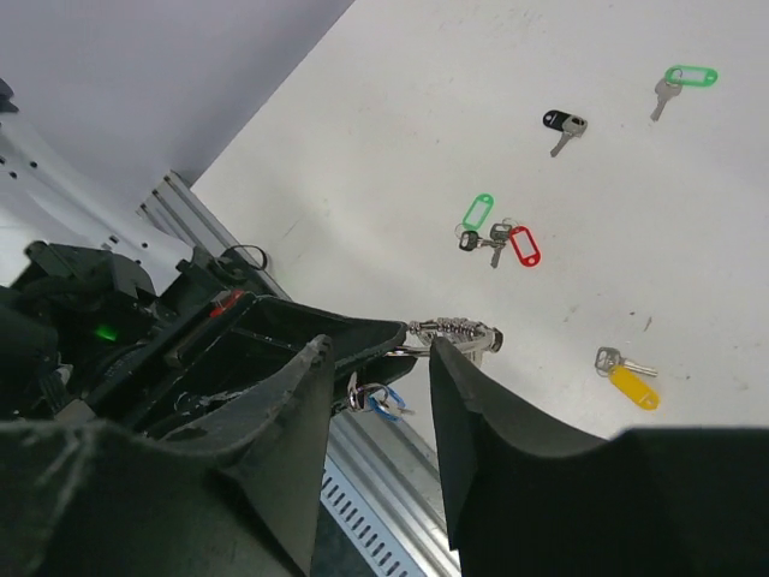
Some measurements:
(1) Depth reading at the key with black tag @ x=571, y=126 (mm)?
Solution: The distance from the camera to the key with black tag @ x=571, y=126 is 522 mm.
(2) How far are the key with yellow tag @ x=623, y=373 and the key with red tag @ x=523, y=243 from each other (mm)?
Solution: Straight-line distance, the key with yellow tag @ x=623, y=373 to the key with red tag @ x=523, y=243: 165 mm.
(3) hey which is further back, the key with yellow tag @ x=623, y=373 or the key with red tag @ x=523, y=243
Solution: Out of the key with yellow tag @ x=623, y=373 and the key with red tag @ x=523, y=243, the one further from the camera is the key with red tag.
